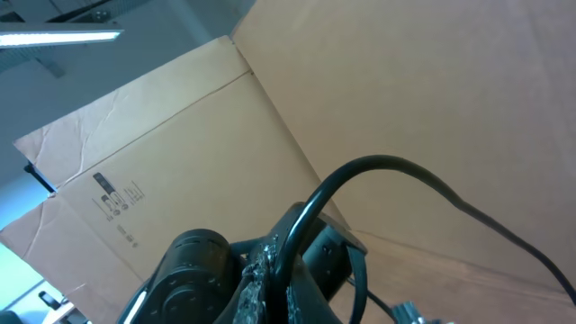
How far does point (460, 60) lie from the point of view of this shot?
395 mm

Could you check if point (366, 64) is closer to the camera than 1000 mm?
Yep

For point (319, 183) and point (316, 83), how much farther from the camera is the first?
409 mm

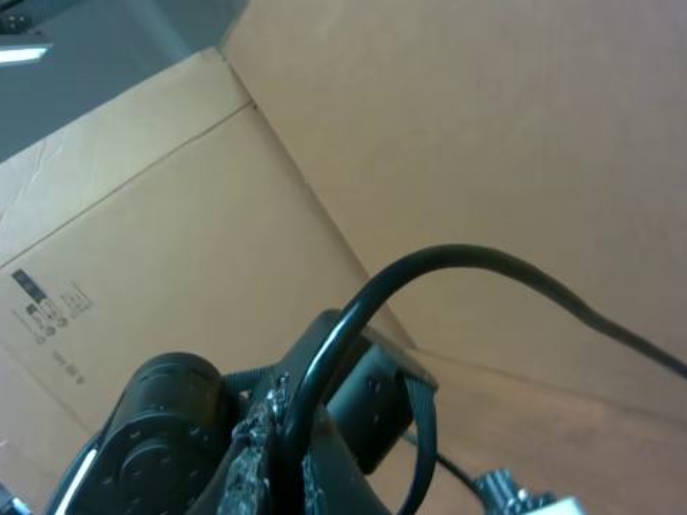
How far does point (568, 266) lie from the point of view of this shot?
563 mm

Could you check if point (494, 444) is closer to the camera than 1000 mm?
Yep

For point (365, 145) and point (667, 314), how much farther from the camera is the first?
199 mm

